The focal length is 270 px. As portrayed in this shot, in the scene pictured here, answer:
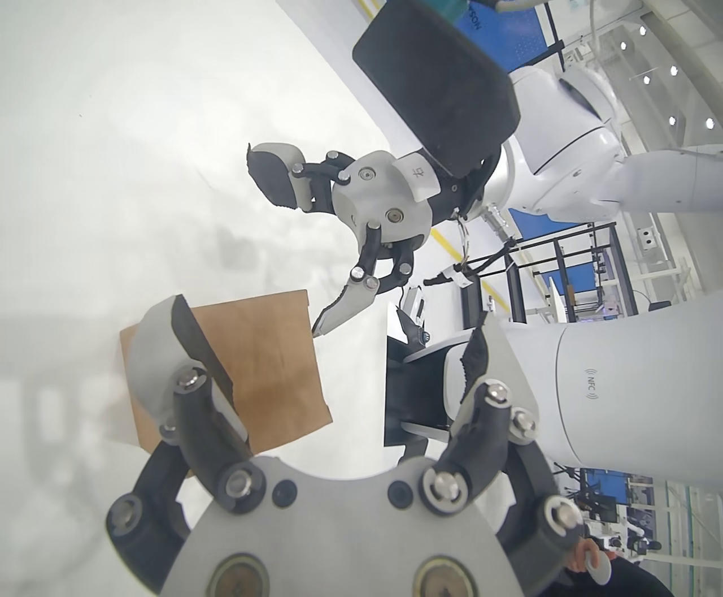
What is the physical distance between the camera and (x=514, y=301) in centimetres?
207.0

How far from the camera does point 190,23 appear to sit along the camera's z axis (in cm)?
25.3

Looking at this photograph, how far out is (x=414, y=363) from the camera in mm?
808

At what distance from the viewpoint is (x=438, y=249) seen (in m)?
2.12

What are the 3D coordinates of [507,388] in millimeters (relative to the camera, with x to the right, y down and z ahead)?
(51, 27, 83)

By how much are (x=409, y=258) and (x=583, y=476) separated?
568.3cm

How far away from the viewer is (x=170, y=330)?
0.08 metres

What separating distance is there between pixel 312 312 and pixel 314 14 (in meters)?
2.25

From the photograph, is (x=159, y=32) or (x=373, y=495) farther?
(x=159, y=32)

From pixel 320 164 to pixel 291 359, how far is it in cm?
14.4

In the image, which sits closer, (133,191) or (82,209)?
(82,209)

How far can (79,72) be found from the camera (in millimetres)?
178

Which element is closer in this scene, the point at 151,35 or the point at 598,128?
the point at 598,128

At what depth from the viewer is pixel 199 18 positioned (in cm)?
26.2

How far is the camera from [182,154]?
0.23m

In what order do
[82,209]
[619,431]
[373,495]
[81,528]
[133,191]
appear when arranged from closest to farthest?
[373,495]
[81,528]
[82,209]
[133,191]
[619,431]

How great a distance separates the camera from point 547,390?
36.3cm

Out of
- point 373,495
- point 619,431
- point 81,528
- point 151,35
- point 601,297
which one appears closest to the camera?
point 373,495

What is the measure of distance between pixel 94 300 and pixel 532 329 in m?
0.55

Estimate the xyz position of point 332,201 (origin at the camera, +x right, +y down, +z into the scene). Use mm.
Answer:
(-10, -81, 216)

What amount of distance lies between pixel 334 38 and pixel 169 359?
2393mm

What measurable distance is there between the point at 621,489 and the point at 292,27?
645.9 cm

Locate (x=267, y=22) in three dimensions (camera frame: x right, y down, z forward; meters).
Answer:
(-0.106, -0.378, 0.339)
